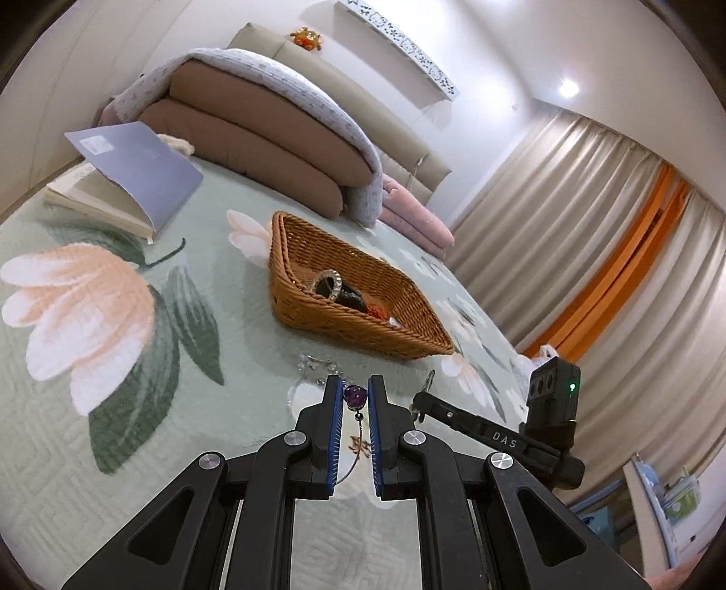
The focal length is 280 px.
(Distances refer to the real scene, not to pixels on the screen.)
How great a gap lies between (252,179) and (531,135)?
2733 millimetres

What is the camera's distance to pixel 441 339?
0.422 metres

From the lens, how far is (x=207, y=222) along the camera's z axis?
1.128 feet

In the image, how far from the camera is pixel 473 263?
218.8 cm

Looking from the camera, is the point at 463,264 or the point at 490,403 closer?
the point at 490,403

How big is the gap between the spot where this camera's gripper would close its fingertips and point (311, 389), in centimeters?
13.7

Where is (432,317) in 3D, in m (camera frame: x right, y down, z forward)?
(0.125, 0.012, 0.454)

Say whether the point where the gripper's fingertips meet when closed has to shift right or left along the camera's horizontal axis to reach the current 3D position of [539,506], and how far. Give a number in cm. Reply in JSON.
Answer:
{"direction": "right", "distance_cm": 4.2}

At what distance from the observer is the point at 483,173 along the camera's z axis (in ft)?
7.577

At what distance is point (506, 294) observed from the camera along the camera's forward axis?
1.888m

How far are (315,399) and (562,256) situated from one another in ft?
6.800

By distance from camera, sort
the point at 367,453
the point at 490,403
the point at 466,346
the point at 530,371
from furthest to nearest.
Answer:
1. the point at 530,371
2. the point at 466,346
3. the point at 490,403
4. the point at 367,453

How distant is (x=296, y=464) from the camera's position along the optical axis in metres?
0.068

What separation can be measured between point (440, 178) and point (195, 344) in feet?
7.596

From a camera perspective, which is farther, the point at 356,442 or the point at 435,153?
the point at 435,153

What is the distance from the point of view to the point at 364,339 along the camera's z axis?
343 mm

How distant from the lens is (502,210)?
6.689ft

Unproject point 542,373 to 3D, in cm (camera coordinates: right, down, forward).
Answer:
(19.3, 6.5, 24.0)

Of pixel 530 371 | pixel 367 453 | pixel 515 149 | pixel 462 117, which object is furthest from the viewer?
pixel 515 149

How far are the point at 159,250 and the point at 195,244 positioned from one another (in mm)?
57

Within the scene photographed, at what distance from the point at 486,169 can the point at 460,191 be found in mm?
379

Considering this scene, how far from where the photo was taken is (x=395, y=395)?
1.088 feet

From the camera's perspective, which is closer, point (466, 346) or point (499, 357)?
point (466, 346)

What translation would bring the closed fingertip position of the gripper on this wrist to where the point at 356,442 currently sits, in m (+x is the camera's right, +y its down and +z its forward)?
(-0.001, 0.086, 0.107)

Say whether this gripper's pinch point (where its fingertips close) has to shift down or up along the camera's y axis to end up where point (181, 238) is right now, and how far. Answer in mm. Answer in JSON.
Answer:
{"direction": "up", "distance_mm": 123}

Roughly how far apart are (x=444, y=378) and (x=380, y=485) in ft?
1.414

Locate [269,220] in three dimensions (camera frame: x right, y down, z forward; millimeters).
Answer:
(-164, -168, 488)
